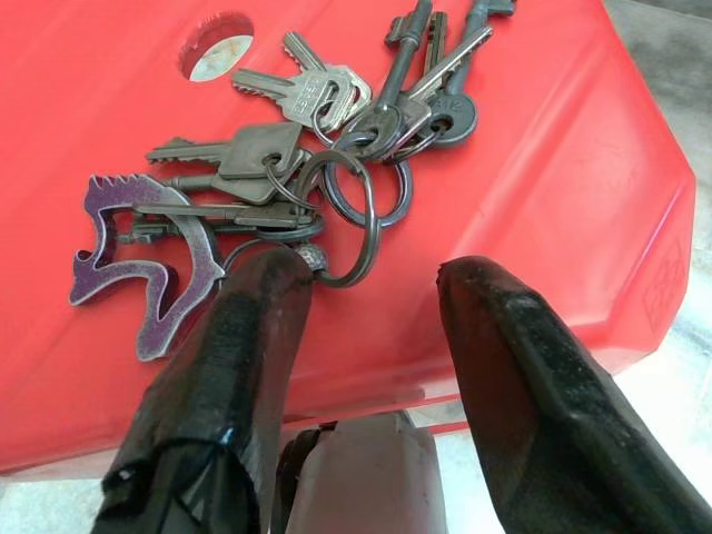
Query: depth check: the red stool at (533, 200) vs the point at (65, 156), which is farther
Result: the point at (65, 156)
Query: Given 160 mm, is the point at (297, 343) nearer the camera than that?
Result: yes
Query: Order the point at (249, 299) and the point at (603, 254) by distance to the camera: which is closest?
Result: the point at (249, 299)
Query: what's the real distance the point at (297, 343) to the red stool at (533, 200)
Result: 68 mm
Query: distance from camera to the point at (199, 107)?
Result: 151 mm
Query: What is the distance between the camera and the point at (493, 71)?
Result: 126 mm
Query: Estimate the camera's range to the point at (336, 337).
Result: 110 mm
